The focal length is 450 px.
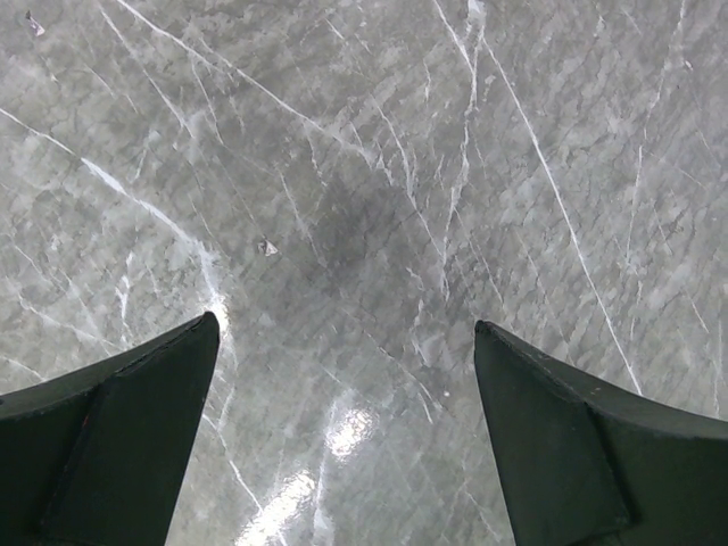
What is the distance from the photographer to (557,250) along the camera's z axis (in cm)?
33.3

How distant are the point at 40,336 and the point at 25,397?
9.22 inches

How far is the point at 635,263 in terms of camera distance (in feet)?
1.131

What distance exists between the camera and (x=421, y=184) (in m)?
0.315

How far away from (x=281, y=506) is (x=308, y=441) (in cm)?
4.6

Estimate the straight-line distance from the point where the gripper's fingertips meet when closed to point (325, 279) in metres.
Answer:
0.155

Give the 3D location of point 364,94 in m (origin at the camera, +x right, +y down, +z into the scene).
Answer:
(0.002, -0.126, 0.309)

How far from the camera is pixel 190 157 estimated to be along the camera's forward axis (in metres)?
0.288

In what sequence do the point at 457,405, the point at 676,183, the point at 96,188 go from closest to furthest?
the point at 96,188 → the point at 457,405 → the point at 676,183

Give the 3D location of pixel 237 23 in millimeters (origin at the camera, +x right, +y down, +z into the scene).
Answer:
(-84, -169, 295)

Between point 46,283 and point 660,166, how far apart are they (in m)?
0.449

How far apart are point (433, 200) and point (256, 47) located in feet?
0.522

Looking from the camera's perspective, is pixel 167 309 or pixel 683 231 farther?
pixel 683 231

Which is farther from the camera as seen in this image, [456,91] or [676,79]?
[676,79]

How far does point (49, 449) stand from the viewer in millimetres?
71

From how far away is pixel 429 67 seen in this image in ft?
1.043

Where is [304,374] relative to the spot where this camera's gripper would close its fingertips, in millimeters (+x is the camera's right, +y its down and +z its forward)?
(-33, 49, 149)

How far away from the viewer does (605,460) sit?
2.70 inches

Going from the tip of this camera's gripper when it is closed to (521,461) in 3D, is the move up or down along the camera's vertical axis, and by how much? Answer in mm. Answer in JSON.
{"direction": "down", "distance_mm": 26}

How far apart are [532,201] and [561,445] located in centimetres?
27.6

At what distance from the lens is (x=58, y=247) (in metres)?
0.273

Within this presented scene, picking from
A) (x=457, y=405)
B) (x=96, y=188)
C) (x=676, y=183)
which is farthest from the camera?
(x=676, y=183)

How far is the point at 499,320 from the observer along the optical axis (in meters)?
0.324

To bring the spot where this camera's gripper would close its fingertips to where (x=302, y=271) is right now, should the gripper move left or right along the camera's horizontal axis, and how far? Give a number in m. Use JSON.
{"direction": "left", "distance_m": 0.035}

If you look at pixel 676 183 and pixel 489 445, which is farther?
pixel 676 183

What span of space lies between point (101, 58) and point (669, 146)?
419 millimetres

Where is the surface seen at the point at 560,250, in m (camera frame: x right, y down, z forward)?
(0.149, -0.019, 0.333)
